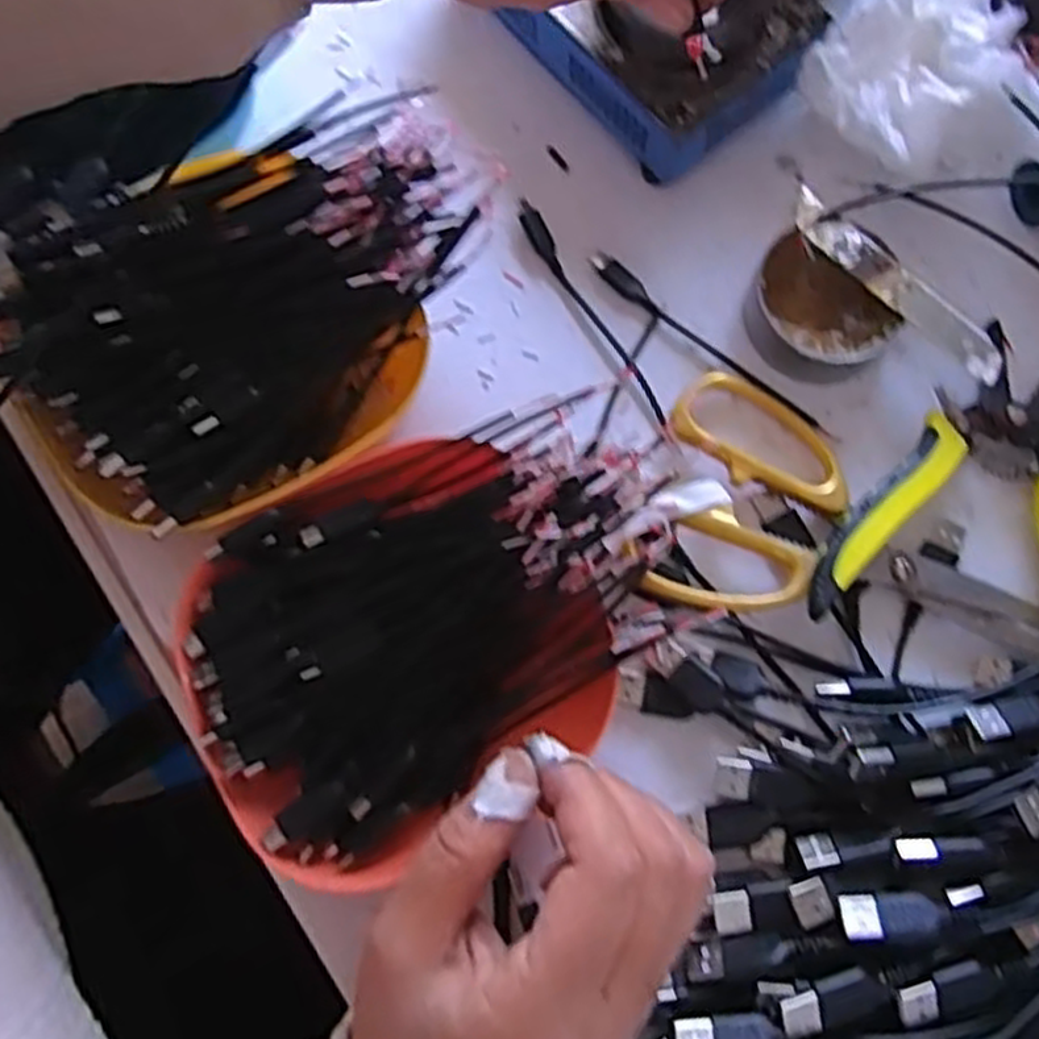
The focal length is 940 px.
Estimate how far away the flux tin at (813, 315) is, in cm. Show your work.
Edge pixels: (763, 255), (881, 355)
Physical span ≈ 6.4 cm
Apparent span = √((881 - 763)² + (355 - 255)²) = 155 px
Distance = focal length × physical span / apparent span = 940 × 6.4 / 155 = 38.8 cm
